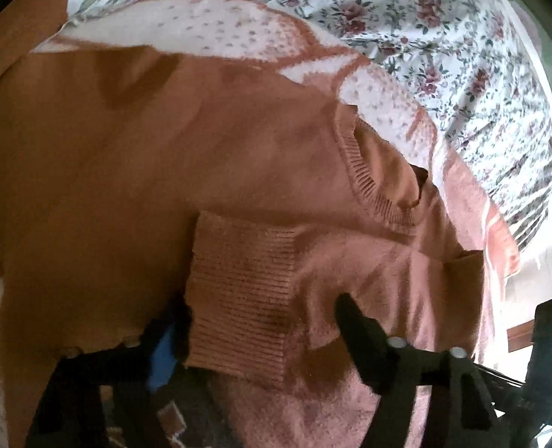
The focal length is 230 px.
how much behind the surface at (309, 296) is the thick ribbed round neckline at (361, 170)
around 0.062 m
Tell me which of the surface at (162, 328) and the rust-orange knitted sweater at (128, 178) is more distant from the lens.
the rust-orange knitted sweater at (128, 178)
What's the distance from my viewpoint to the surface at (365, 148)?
around 0.207 m
